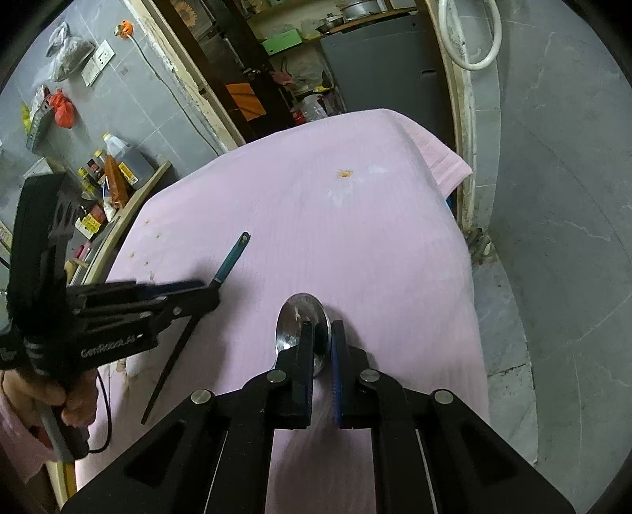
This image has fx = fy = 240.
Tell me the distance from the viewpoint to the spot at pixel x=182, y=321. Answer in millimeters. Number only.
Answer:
173
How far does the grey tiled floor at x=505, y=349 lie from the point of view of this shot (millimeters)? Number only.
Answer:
610
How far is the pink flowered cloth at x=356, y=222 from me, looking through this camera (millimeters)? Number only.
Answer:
163
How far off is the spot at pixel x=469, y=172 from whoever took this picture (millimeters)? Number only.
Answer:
290
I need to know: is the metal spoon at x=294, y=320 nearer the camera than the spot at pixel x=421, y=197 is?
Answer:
yes
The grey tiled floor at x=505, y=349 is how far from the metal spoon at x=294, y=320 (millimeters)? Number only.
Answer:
858
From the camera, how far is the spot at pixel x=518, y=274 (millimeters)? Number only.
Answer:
636
